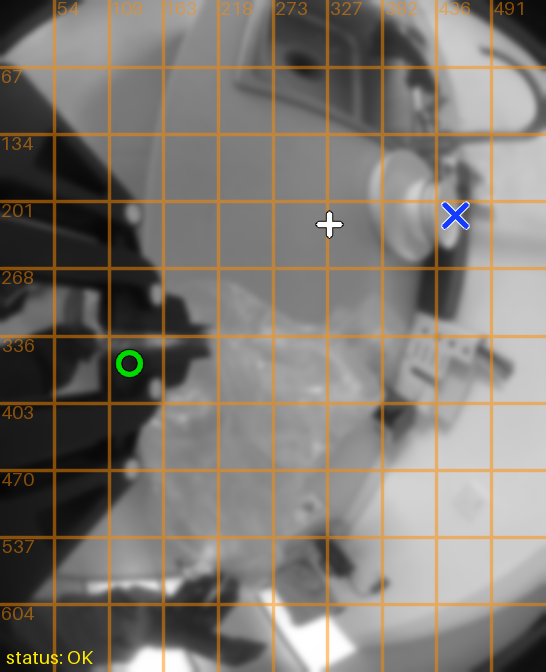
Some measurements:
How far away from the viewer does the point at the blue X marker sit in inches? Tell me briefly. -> Close to 13 in.
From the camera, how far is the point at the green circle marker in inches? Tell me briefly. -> Around 3 in.
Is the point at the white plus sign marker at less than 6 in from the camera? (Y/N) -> N
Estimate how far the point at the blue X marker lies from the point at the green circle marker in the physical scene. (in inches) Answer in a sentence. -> It's about 20 in.
